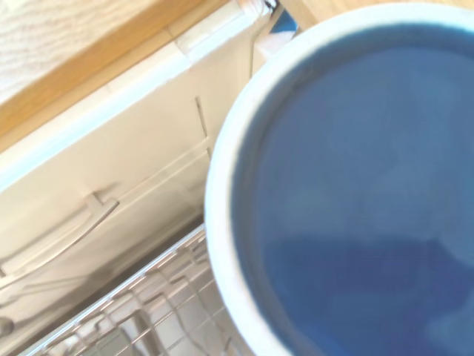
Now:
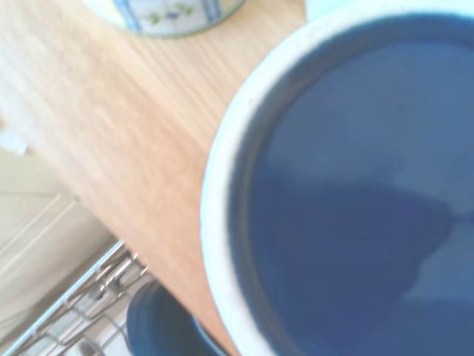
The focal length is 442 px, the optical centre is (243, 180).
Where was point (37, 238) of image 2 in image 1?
[166, 179]
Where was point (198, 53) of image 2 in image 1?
out of view
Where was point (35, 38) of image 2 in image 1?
out of view
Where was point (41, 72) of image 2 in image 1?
out of view
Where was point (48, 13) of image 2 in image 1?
out of view
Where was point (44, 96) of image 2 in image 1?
out of view
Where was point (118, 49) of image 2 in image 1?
out of view
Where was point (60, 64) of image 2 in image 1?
out of view
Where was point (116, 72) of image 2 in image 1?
out of view
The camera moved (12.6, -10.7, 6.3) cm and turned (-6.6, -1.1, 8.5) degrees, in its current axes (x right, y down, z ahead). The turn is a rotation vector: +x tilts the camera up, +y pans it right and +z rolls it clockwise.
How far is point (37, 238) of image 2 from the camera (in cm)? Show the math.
Match in image 1: (166, 179)
Lens distortion: small
Without the rotation = (166, 179) rotated by (6.6, 1.1, -8.5) degrees = (171, 139)
Disparity in x = 171 − 37 = 134 px
Pixels from centre = 171 − 243 = -72 px
Depth = (focal length × move right − pixels from centre × move ahead) / disparity = (442 × 12.6 − (-72) × 6.3) / 134 = (5569.2 − (-453.6)) / 134 = 6022.8 / 134 = 44.9 cm
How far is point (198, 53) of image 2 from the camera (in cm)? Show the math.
Match in image 1: out of view, so can't triangulate
Depth ≈ 17.9 cm
